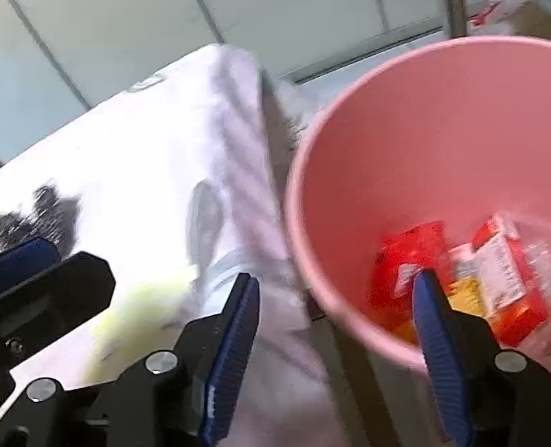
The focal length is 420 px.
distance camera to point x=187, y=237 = 253 millimetres.
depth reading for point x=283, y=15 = 919 millimetres.
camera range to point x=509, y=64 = 239 millimetres.
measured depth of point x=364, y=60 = 1040 millimetres.
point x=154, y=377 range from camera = 80 millimetres.
